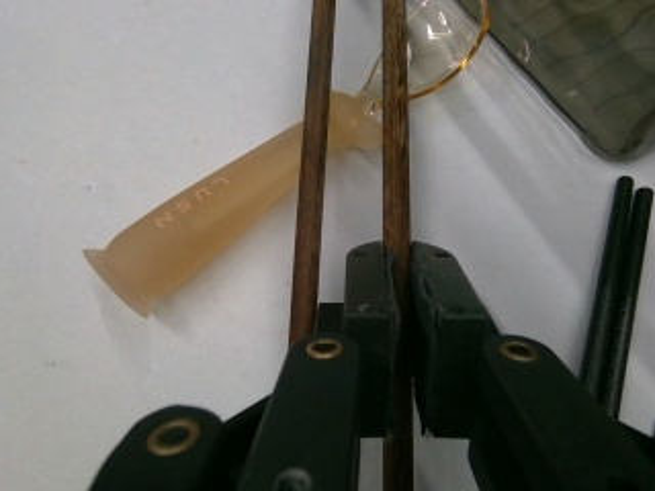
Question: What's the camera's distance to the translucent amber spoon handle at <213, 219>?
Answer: 10.9 cm

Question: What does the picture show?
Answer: A black gripper holds a brown wooden stick above a white surface, with a second wooden stick, an amber-handled utensil, two black sticks and a dark translucent object nearby.

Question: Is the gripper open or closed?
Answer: Closed on a wooden stick

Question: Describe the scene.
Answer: A black gripper with brass-coloured rivets reaches over a white surface, with one of two brown wooden sticks between its jaws. Behind the sticks lies a utensil with a translucent amber handle and a clear, gold-rimmed end. On the right are two thin black sticks and part of a dark, translucent grey-green object.

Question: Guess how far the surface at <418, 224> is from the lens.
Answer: 11.9 cm

